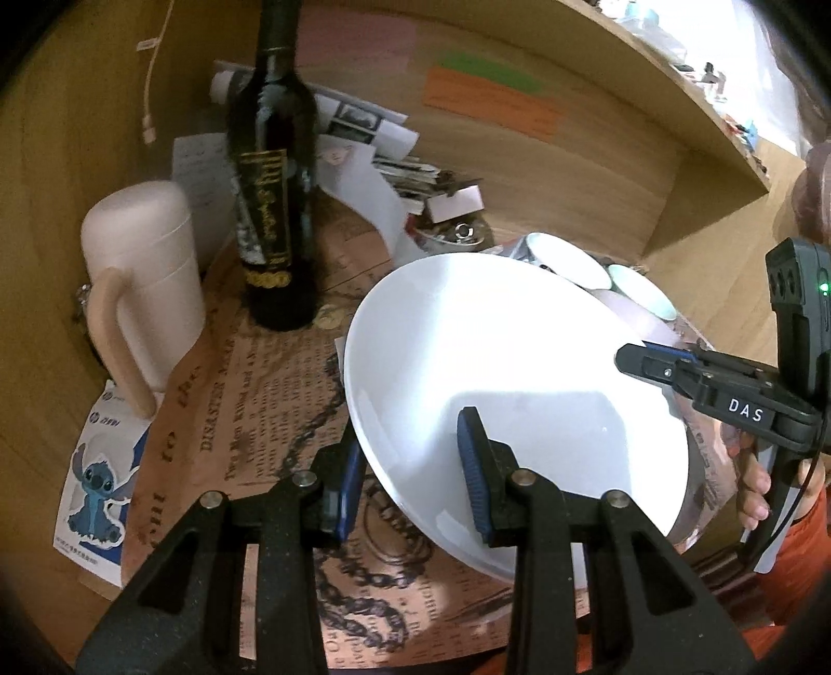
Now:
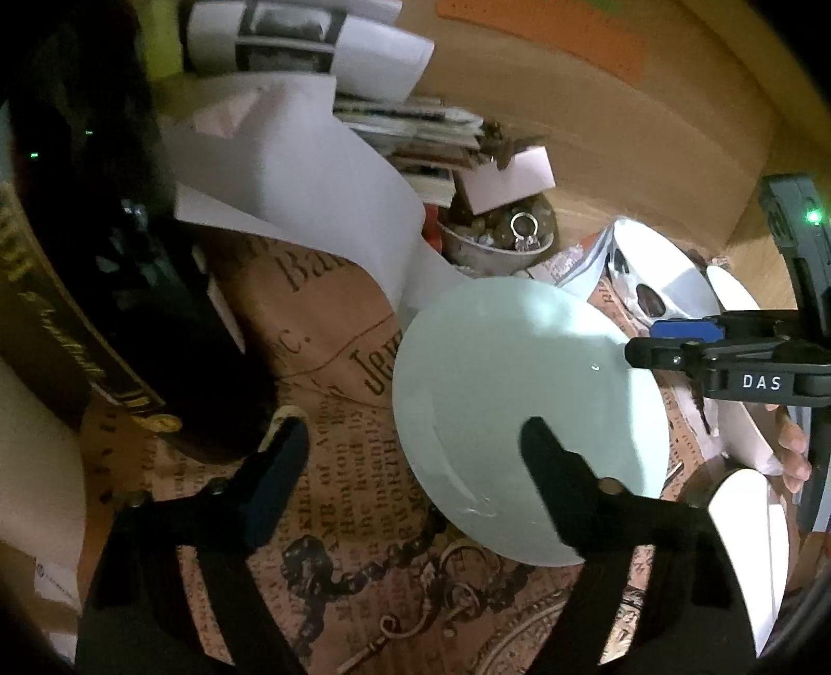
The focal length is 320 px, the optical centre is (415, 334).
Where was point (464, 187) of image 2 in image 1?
[429, 206]
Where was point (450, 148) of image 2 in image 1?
[422, 184]
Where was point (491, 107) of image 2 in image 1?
[448, 160]
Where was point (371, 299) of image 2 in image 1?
[381, 249]
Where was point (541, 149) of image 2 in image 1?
[475, 187]
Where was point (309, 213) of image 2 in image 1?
[358, 206]
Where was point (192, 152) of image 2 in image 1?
[322, 168]
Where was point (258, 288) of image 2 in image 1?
[329, 236]
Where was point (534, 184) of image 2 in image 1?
[470, 207]
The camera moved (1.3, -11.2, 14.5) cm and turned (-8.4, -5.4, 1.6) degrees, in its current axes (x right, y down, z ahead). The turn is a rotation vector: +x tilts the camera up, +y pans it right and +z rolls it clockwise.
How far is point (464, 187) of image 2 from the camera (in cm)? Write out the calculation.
Match in image 1: (429, 206)
Lens distortion: too large to triangulate
Estimated depth ≈ 20.1 cm
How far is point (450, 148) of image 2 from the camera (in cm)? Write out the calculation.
Match in image 1: (422, 184)
Lens distortion: too large to triangulate
Estimated depth ≈ 14.7 cm
